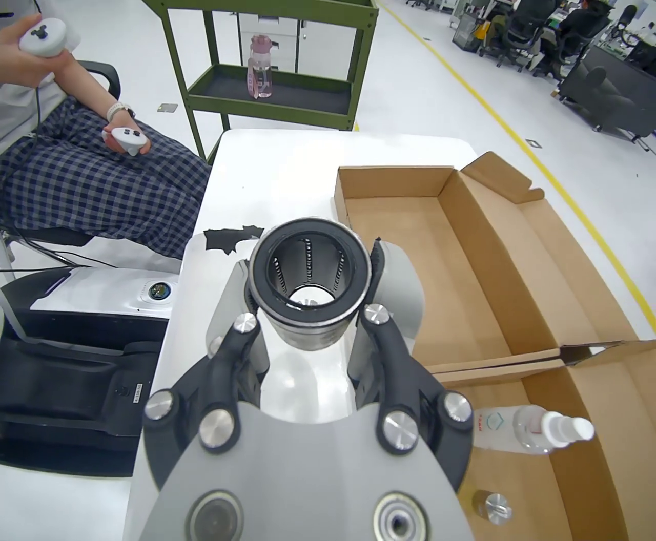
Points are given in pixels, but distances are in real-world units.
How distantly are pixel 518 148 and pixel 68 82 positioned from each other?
2492 mm

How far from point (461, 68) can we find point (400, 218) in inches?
133.24

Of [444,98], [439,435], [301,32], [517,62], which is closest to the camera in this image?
[439,435]

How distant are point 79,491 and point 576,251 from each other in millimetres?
980

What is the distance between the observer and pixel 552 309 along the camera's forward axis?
0.951 ft

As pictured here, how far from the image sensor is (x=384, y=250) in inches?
4.30

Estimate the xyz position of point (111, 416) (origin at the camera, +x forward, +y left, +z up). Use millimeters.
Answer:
(500, 444, -339)

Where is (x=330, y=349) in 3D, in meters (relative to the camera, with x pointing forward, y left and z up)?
(0.307, -0.014, -0.112)

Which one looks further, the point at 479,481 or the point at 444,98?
the point at 444,98

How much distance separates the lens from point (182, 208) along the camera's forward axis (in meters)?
0.59

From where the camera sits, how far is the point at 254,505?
0.04 metres

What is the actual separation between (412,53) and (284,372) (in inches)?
146.30

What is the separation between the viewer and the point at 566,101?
2503 millimetres

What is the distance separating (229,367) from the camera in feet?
0.24

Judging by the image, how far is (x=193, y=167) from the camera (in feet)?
2.05

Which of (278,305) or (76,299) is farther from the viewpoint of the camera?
(76,299)

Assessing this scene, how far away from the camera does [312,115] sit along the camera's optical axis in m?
0.90

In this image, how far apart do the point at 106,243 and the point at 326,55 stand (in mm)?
1758

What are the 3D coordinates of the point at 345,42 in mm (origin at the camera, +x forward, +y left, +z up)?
(1581, -187, 1455)

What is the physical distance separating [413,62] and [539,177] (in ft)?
6.32

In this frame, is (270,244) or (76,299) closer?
(270,244)

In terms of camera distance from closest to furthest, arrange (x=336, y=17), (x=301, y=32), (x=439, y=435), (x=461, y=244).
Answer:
(x=439, y=435) < (x=461, y=244) < (x=336, y=17) < (x=301, y=32)

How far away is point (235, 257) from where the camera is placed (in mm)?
304
